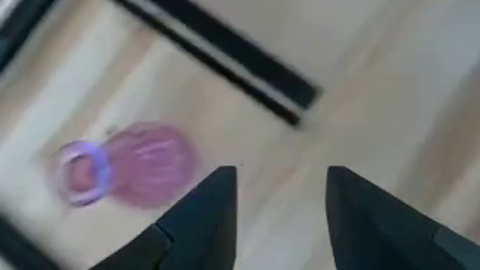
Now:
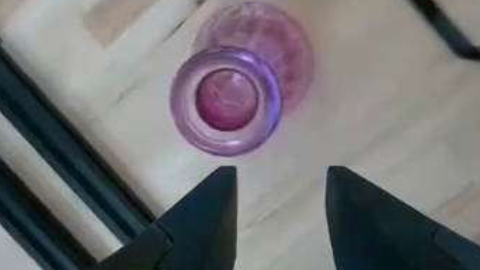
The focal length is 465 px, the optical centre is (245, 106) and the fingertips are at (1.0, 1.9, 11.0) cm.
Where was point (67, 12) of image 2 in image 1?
[22, 156]
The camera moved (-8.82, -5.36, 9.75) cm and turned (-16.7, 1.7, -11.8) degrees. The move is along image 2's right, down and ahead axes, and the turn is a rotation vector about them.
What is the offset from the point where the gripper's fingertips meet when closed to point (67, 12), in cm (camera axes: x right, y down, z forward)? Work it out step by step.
In image 1: (22, 156)
Lens distortion: small
With the camera's turn undone = (22, 156) rotated by (16.7, -1.7, 11.8) degrees = (7, -31)
Disparity in x = 7 − 67 = -60 px
Pixels from centre = 7 − 245 = -238 px
Depth = (focal length × move right − pixels from centre × move ahead) ÷ disparity = (465 × (-8.82) − (-238) × 9.75) ÷ (-60) = (-4101.3 − (-2320.5)) ÷ (-60) = -1780.8 ÷ (-60) = 29.7 cm
Right of the camera ≈ -11.5 cm
Down from the camera ≈ -6.1 cm
Offset = (right, down, depth) − fingertips = (-11.5, -6.1, 29.7) − (1.0, 1.9, 11.0) = (-12.5, -8.0, 18.7) cm
Between the fingers? no
